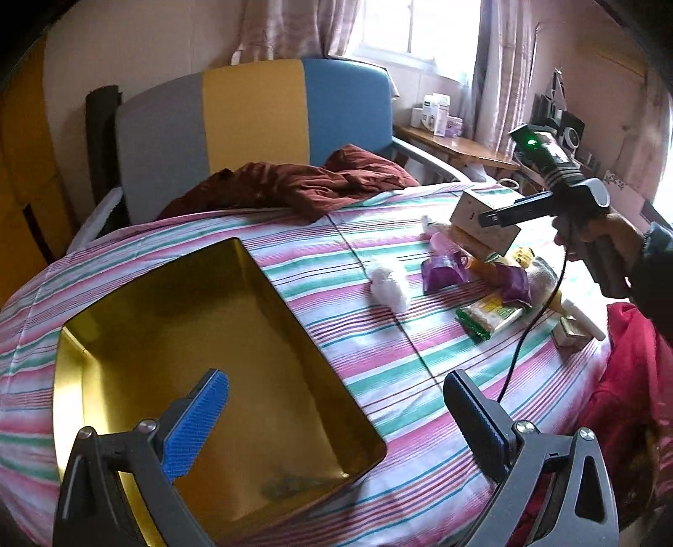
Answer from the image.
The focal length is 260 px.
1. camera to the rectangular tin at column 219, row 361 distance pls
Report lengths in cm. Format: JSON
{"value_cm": 23.8}
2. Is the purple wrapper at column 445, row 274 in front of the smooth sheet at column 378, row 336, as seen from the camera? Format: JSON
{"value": false}
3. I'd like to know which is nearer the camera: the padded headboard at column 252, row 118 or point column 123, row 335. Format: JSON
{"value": "point column 123, row 335"}
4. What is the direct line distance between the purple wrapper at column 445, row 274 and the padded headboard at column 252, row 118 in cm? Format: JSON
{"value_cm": 85.3}
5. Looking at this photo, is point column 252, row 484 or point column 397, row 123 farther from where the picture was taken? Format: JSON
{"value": "point column 397, row 123"}
